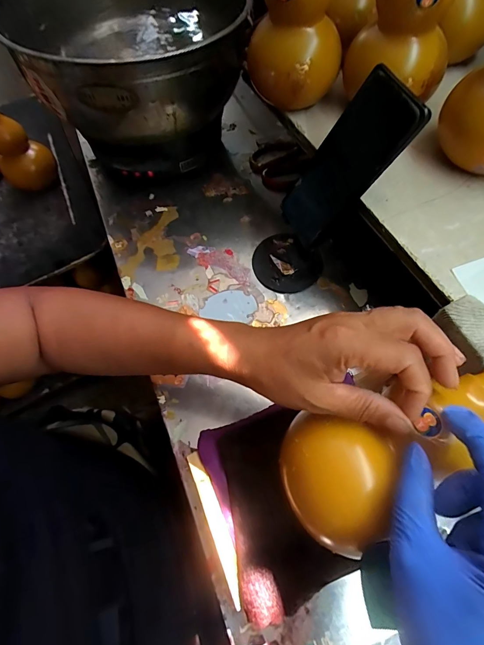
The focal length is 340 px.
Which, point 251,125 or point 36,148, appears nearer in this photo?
point 251,125

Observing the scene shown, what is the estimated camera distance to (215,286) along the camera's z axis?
0.44 m

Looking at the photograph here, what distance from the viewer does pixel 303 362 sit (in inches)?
8.29

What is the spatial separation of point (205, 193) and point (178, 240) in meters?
0.11

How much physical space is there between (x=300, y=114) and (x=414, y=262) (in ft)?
0.75

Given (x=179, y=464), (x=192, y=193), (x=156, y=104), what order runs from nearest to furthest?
1. (x=179, y=464)
2. (x=156, y=104)
3. (x=192, y=193)

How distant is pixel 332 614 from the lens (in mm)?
293

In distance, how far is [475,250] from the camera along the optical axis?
0.941ft

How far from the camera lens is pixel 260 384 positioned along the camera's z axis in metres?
0.23

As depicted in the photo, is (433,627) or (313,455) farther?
(313,455)

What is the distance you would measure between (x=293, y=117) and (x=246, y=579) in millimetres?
453

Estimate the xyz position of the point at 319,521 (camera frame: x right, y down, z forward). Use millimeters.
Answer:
(49, 123, 213)

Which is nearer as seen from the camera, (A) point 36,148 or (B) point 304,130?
(B) point 304,130

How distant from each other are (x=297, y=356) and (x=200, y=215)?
0.35 metres

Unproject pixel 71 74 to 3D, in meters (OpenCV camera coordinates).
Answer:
(-0.176, -0.257, 0.342)

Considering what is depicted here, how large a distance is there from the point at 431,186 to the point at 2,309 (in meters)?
0.40

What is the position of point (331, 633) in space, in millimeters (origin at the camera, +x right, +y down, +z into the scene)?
(75, 258, 288)

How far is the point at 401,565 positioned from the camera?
16.5cm

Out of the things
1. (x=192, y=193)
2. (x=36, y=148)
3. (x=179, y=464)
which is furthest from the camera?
(x=36, y=148)

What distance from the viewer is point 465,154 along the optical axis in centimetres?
30.9

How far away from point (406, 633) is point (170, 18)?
62.9 centimetres

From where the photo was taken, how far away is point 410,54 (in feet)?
1.04

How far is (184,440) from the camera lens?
360mm
